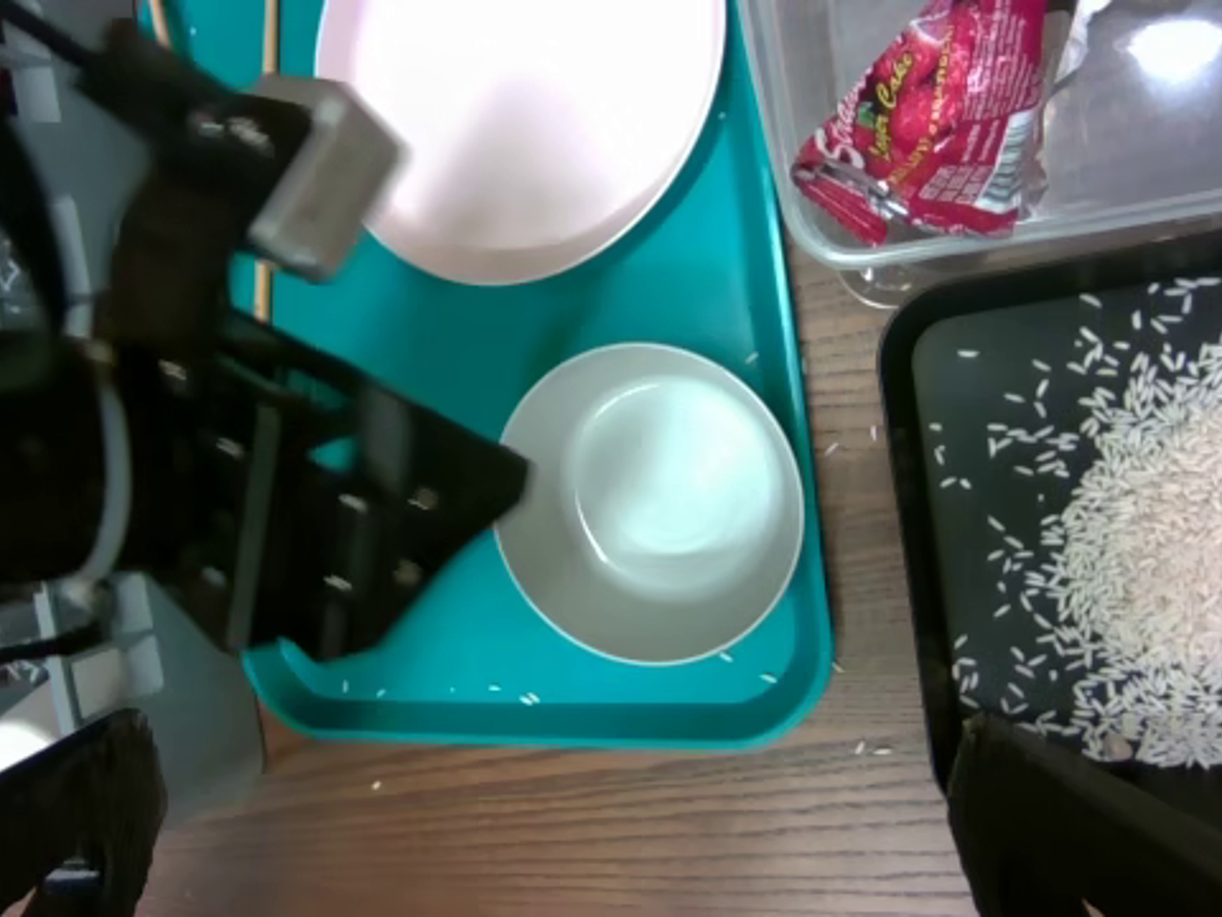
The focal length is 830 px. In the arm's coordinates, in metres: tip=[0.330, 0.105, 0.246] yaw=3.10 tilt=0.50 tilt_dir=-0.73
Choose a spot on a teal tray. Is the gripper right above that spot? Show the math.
Teal tray: at (681, 289)
Going straight down, the gripper lands at: (796, 482)
Offset right in the picture ≈ -0.051 m
Offset up in the picture ≈ 0.074 m
Picture right, in the arm's axes = (cos(yaw), sin(yaw)) = (cos(3.10), sin(3.10)) = (-0.999, 0.042)
Picture up, in the arm's axes = (-sin(yaw), cos(yaw)) = (-0.042, -0.999)
Move = offset right × picture right + offset up × picture up = -0.051 × (-0.999, 0.042) + 0.074 × (-0.042, -0.999) = (0.048, -0.076) m
Target = tip + move = (0.330, 0.105) + (0.048, -0.076) = (0.378, 0.029) m
Distance to move = √(0.048² + (-0.076)²) = 0.090 m
Lined up (within 0.02 m)? 0.090 ≥ 0.02, so no
